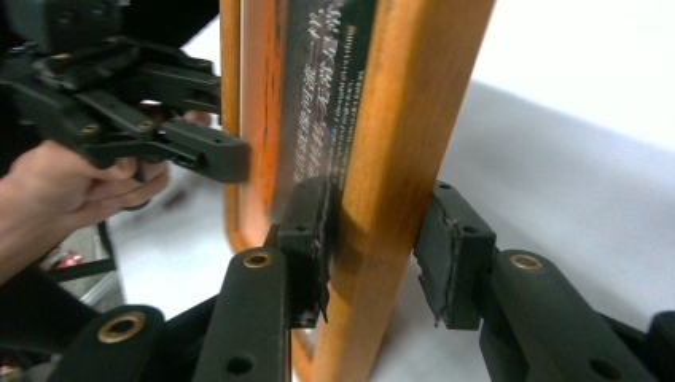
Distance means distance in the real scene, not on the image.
The straight-line distance between the point at [446, 88] and the point at [623, 105] is 15 cm.
In the depth comparison of the point at [534, 66] and the point at [623, 105], the closer one is the point at [623, 105].
The point at [659, 161] appears at a camera distance of 14 cm.
